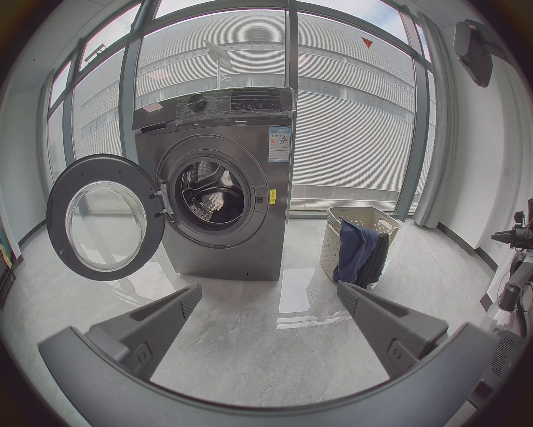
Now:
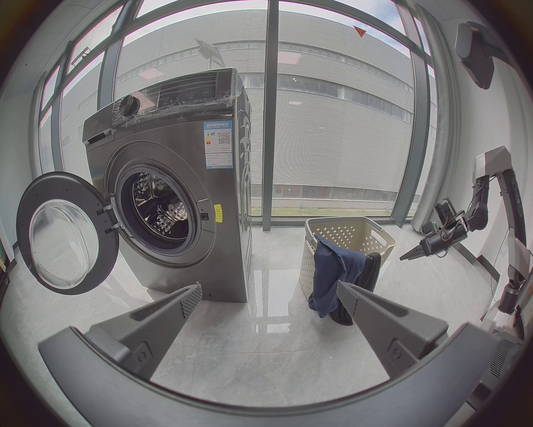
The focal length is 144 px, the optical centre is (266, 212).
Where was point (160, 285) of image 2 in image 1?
[198, 268]
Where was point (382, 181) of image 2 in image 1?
[385, 181]
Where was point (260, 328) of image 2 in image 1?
[292, 301]
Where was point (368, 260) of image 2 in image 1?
[380, 238]
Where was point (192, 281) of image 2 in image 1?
[233, 261]
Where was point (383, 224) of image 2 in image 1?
[389, 215]
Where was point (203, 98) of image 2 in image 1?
[271, 108]
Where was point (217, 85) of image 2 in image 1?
[281, 100]
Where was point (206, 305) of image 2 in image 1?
[242, 285]
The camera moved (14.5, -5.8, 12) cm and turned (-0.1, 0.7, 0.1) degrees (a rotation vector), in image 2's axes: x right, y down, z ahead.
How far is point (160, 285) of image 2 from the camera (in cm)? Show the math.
Match in image 1: (198, 268)
Lens distortion: too large to triangulate
Estimated depth ≈ 55.9 cm
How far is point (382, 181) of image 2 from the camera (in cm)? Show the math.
Match in image 1: (385, 181)
Lens distortion: too large to triangulate
Estimated depth ≈ 118.7 cm
